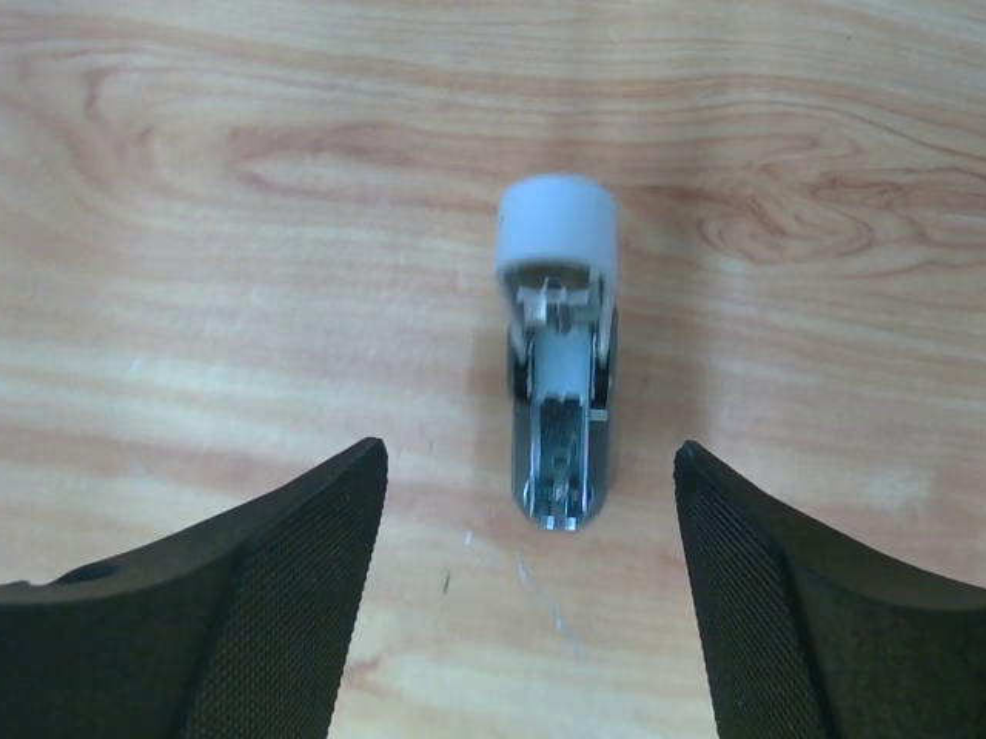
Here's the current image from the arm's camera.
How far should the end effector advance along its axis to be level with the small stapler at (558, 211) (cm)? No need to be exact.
1

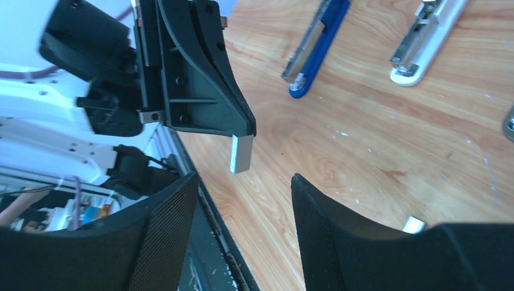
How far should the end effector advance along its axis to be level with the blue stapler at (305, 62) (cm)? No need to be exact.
25

